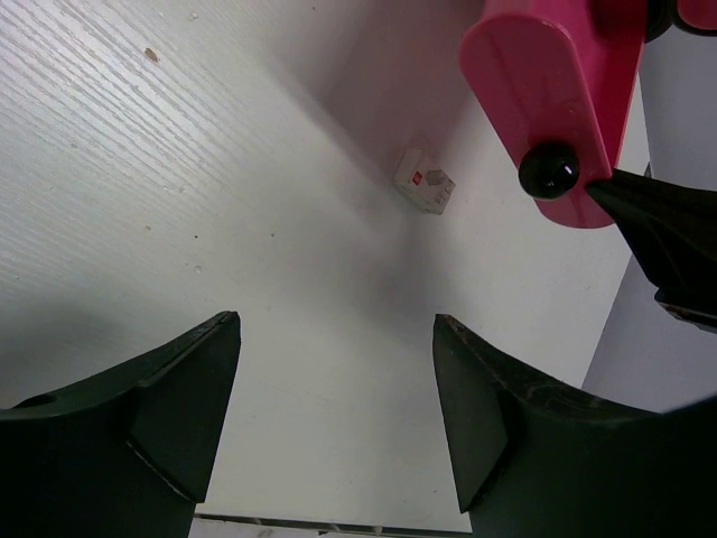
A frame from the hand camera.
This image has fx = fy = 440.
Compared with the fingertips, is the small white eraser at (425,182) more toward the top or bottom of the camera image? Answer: top
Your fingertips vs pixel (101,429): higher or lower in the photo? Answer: higher
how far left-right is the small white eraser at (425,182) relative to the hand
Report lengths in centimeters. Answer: right by 6cm
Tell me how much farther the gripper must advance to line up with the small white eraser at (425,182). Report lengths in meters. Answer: 0.18m
